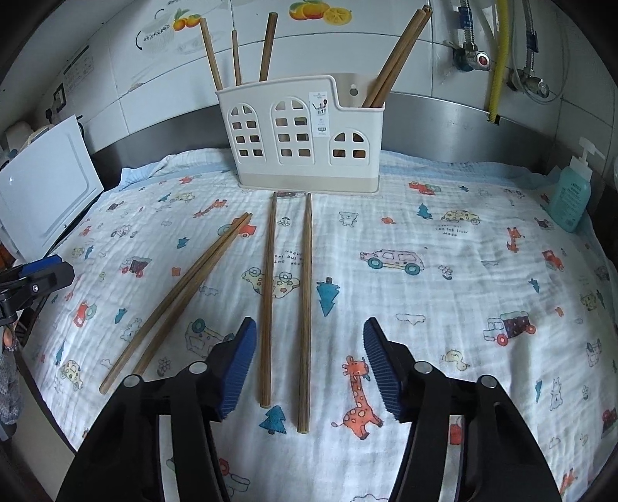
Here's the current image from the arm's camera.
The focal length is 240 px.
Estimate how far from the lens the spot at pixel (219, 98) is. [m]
0.219 m.
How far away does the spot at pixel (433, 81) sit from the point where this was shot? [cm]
26.9 cm.
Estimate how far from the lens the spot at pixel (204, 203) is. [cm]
29.2 cm.
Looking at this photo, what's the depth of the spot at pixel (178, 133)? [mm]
376 mm.
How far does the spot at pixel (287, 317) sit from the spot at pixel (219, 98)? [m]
0.257 m.
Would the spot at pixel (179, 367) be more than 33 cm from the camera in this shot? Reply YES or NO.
NO.
